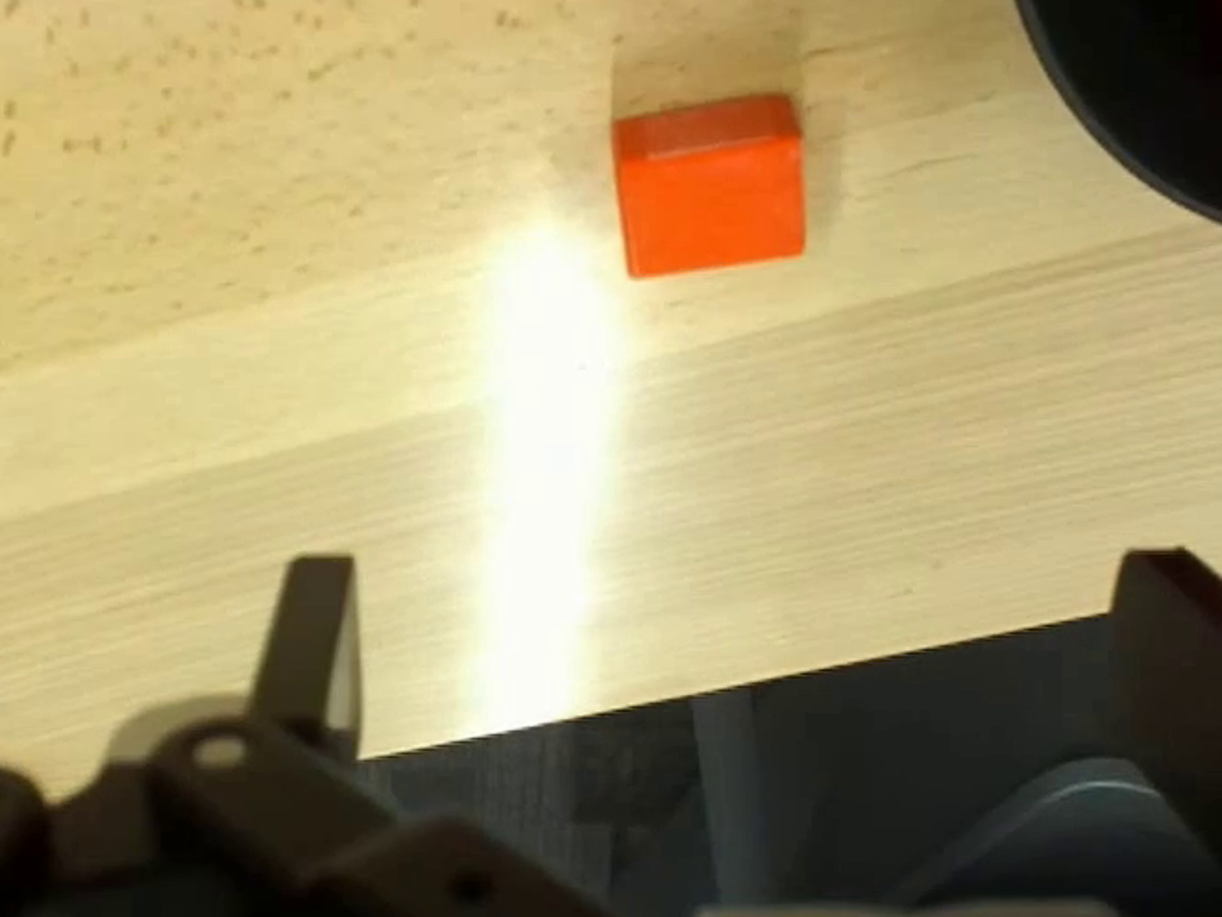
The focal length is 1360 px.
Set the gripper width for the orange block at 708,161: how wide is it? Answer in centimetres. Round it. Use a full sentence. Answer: The orange block at 708,161 has a width of 4 cm.
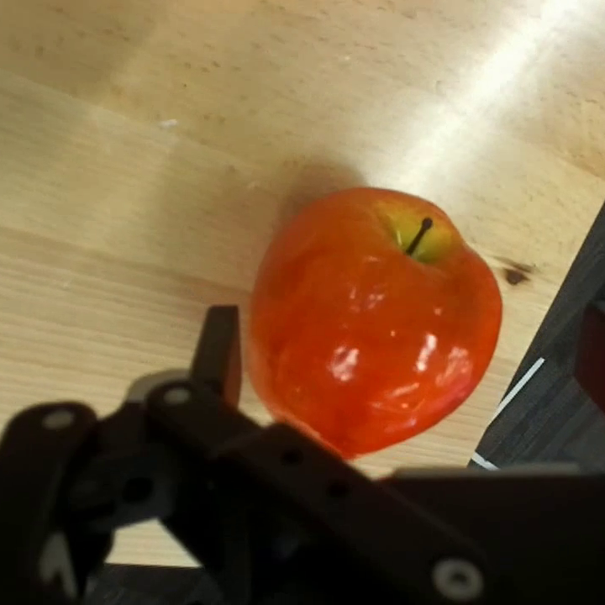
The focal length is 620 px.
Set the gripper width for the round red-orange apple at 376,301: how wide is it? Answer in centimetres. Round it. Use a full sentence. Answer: The round red-orange apple at 376,301 has a width of 8 cm.
